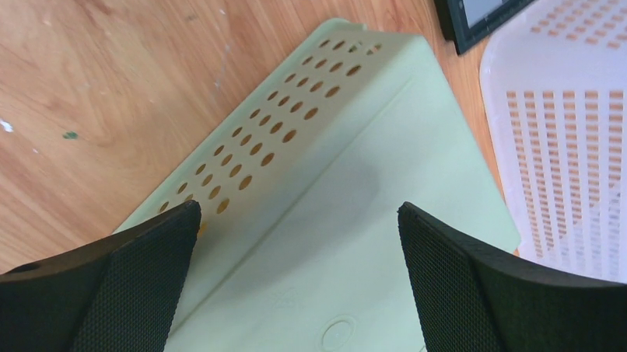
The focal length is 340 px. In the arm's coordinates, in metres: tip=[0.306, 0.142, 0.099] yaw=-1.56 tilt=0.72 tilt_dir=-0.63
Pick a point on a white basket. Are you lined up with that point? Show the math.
White basket: at (562, 64)
Where the gripper would land if lowered straight down: (244, 159)
Gap right in the image ≈ 0.237 m
Gap up in the image ≈ 0.058 m
Image right, in the arm's axes = (cos(yaw), sin(yaw)) = (cos(-1.56), sin(-1.56)) = (0.011, -1.000)
Image up, in the arm's axes = (-sin(yaw), cos(yaw)) = (1.000, 0.011)
Move = gap right × image right + gap up × image up = 0.237 × (0.011, -1.000) + 0.058 × (1.000, 0.011) = (0.061, -0.236) m
Target = tip + move = (0.306, 0.142) + (0.061, -0.236) = (0.367, -0.094) m
Distance to move = √(0.061² + (-0.236)²) = 0.244 m
Lined up (within 0.02 m)? 0.244 ≥ 0.02, so no
